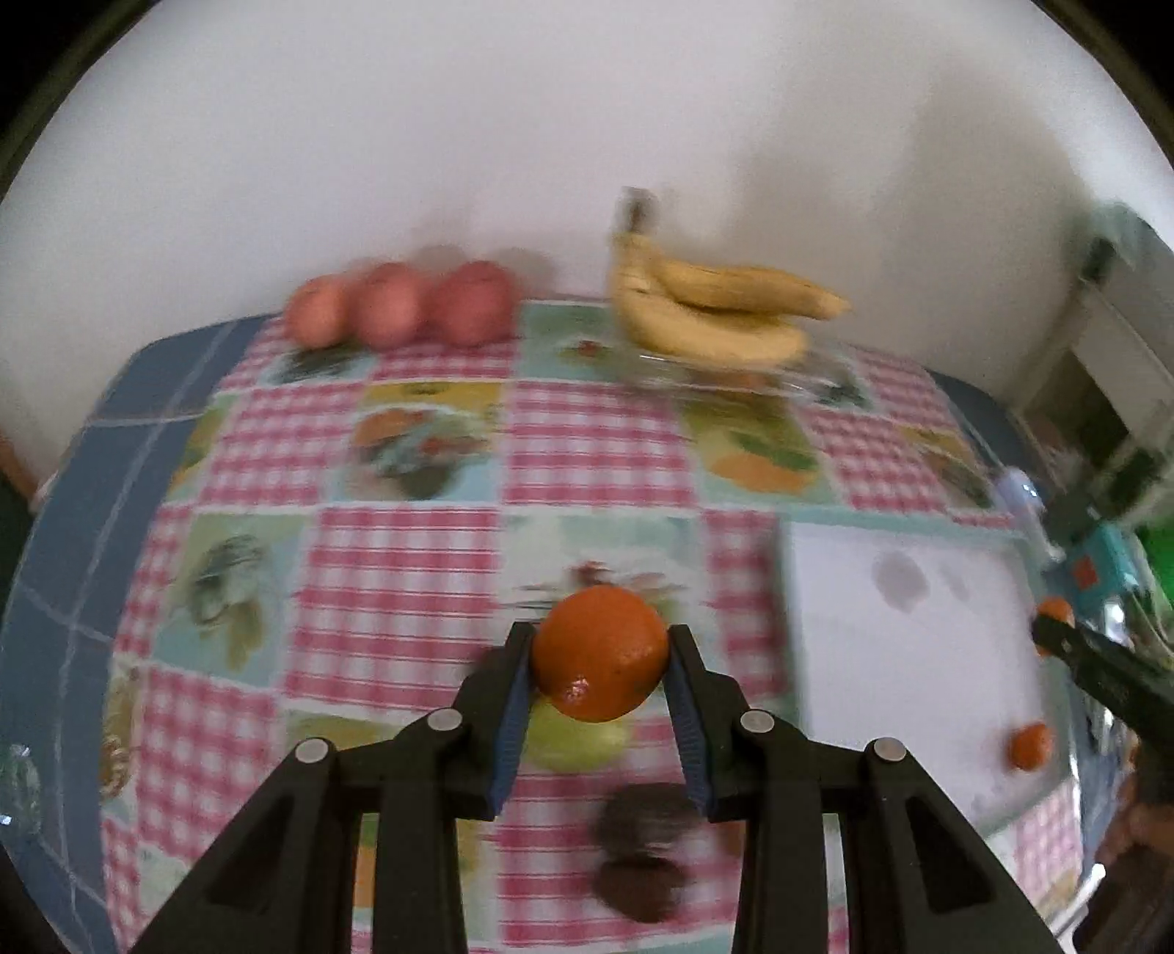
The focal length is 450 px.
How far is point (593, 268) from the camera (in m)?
0.395
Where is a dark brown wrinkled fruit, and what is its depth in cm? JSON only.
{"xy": [642, 820], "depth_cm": 15.8}
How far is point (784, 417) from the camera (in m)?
0.349
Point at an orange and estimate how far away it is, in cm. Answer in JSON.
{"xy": [601, 647], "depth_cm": 9.7}
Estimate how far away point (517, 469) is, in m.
0.285
